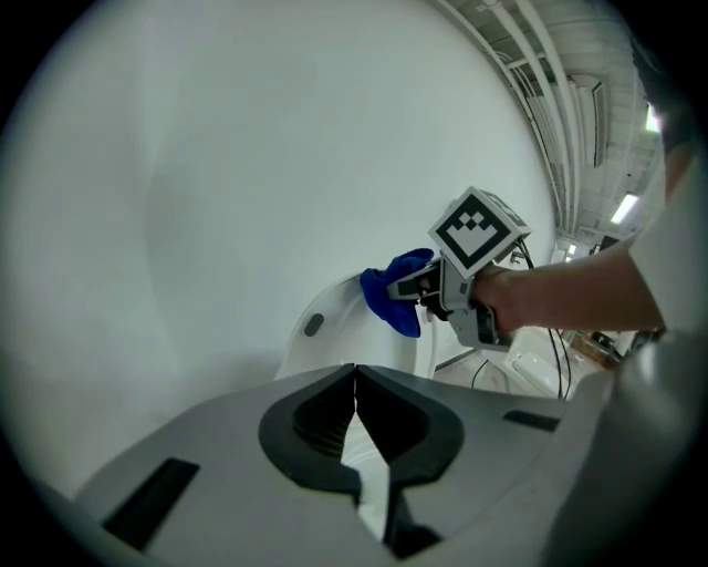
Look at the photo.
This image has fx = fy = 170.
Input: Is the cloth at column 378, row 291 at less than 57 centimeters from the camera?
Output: yes
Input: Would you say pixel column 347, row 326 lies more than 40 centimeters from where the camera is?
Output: no
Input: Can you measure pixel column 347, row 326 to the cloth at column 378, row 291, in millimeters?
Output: 80 millimeters
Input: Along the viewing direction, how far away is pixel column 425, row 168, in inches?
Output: 20.3 inches
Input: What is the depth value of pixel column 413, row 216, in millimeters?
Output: 565 millimeters
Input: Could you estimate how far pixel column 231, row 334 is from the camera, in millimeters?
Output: 453 millimeters
